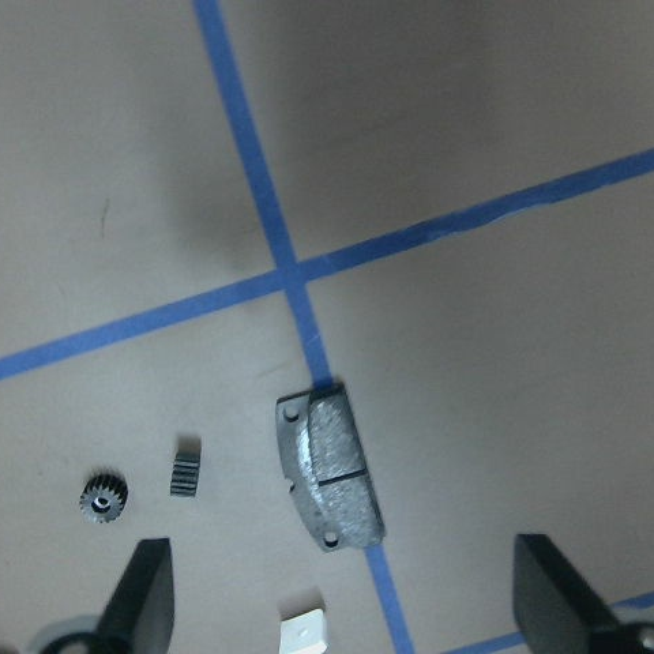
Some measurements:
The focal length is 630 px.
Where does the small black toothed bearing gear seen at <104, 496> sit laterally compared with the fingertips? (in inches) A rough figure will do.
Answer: 4in left
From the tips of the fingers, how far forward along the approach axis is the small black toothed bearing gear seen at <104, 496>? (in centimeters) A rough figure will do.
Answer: 15cm
